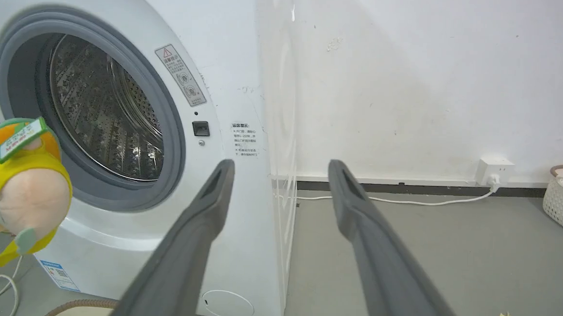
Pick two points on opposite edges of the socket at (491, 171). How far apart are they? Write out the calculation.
True size ≈ 11.3 cm
Edges: (477, 171), (513, 171)
Size in pixels = 513 - 477 = 36 px
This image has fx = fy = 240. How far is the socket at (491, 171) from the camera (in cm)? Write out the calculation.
Distance from the camera = focal length * true size / size in pixels = 240 * 11.3 / 36 = 75.3 cm
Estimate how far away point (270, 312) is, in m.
0.486
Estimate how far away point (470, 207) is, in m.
0.809
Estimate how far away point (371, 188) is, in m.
0.909
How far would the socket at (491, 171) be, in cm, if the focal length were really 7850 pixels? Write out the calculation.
Distance from the camera = focal length * true size / size in pixels = 7850 * 11.3 / 36 = 2464.0 cm
